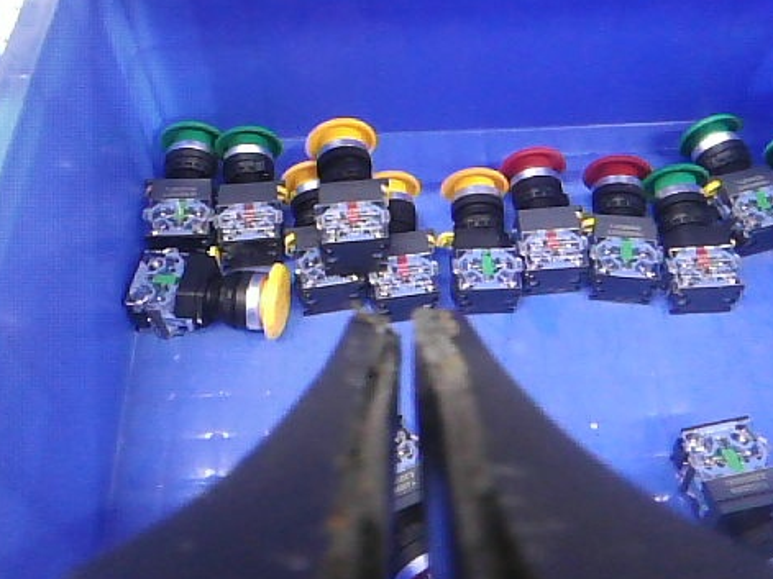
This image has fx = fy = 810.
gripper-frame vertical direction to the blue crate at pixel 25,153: down
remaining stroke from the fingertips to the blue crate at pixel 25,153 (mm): 189
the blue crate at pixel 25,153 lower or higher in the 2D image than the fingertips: higher
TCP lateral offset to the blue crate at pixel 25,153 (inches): 5 left
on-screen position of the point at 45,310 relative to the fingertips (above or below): above
